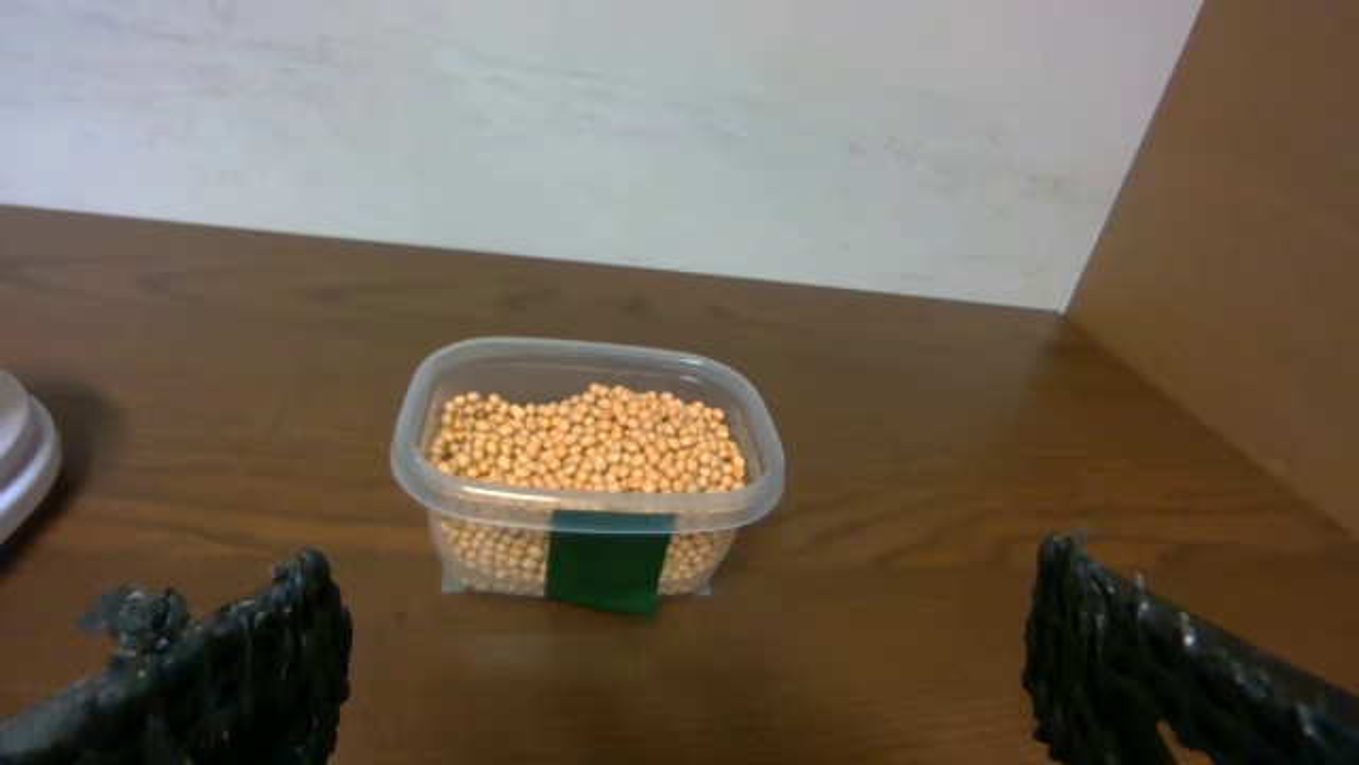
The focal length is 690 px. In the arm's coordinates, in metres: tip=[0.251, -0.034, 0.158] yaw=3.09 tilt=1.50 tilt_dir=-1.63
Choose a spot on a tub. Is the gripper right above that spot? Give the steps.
Tub: pixel (585, 353)
Going straight down, the gripper lands: below the image
Gap right in the image ≈ -0.034 m
Gap up in the image ≈ 0.240 m
Image right, in the arm's axes = (cos(yaw), sin(yaw)) = (cos(3.09), sin(3.09)) = (-0.999, 0.052)
Image up, in the arm's axes = (-sin(yaw), cos(yaw)) = (-0.052, -0.999)
Move = gap right · image right + gap up · image up = -0.034 · (-0.999, 0.052) + 0.240 · (-0.052, -0.999) = (0.021, -0.242) m
Target = tip + move = (0.251, -0.034) + (0.021, -0.242) = (0.272, -0.276) m
Distance to move = √(0.021² + (-0.242)²) = 0.243 m
Lined up (within 0.02 m)? 0.243 ≥ 0.02, so no
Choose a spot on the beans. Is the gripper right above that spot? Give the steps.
Beans: pixel (589, 445)
Going straight down, the gripper lands: below the image
Gap right in the image ≈ -0.025 m
Gap up in the image ≈ 0.193 m
Image right, in the arm's axes = (cos(yaw), sin(yaw)) = (cos(3.09), sin(3.09)) = (-0.999, 0.052)
Image up, in the arm's axes = (-sin(yaw), cos(yaw)) = (-0.052, -0.999)
Move = gap right · image right + gap up · image up = -0.025 · (-0.999, 0.052) + 0.193 · (-0.052, -0.999) = (0.015, -0.194) m
Target = tip + move = (0.251, -0.034) + (0.015, -0.194) = (0.266, -0.228) m
Distance to move = √(0.015² + (-0.194)²) = 0.195 m
Lined up (within 0.02 m)? 0.195 ≥ 0.02, so no
